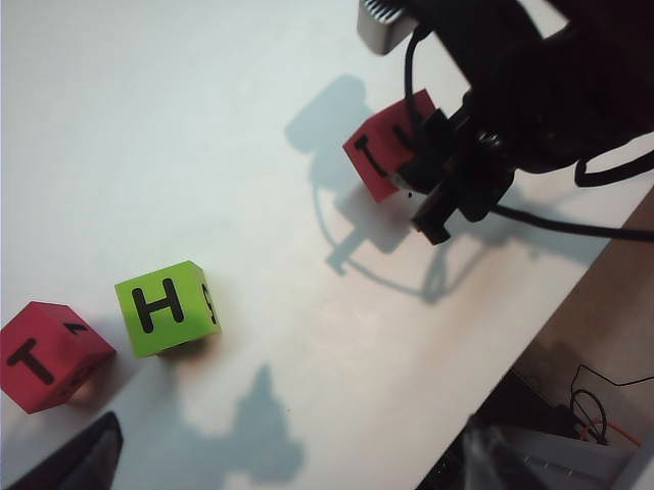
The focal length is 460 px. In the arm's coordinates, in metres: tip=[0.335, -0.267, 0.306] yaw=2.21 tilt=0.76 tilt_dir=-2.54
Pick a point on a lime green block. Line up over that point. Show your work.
Lime green block: at (167, 306)
Going straight down, the gripper lands at: (305, 382)
Error right in the image ≈ -0.094 m
Error up in the image ≈ 0.048 m
Image right, in the arm's axes = (cos(yaw), sin(yaw)) = (cos(2.21), sin(2.21)) = (-0.597, 0.803)
Image up, in the arm's axes = (-sin(yaw), cos(yaw)) = (-0.803, -0.597)
Move = error right * image right + error up * image up = -0.094 * (-0.597, 0.803) + 0.048 * (-0.803, -0.597) = (0.018, -0.104) m
New position = tip + move = (0.335, -0.267) + (0.018, -0.104) = (0.353, -0.371) m
Distance to move = sqrt(0.018^2 + (-0.104)^2) = 0.106 m
Lined up already (within 0.02 m)? 0.106 >= 0.02, so no
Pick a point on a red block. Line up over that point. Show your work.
Red block: at (51, 347)
Going straight down, the gripper lands at: (305, 382)
Error right in the image ≈ -0.162 m
Error up in the image ≈ 0.020 m
Image right, in the arm's axes = (cos(yaw), sin(yaw)) = (cos(2.21), sin(2.21)) = (-0.597, 0.803)
Image up, in the arm's axes = (-sin(yaw), cos(yaw)) = (-0.803, -0.597)
Move = error right * image right + error up * image up = -0.162 * (-0.597, 0.803) + 0.020 * (-0.803, -0.597) = (0.081, -0.142) m
New position = tip + move = (0.335, -0.267) + (0.081, -0.142) = (0.416, -0.409) m
Distance to move = sqrt(0.081^2 + (-0.142)^2) = 0.163 m
Lined up already (within 0.02 m)? 0.163 >= 0.02, so no
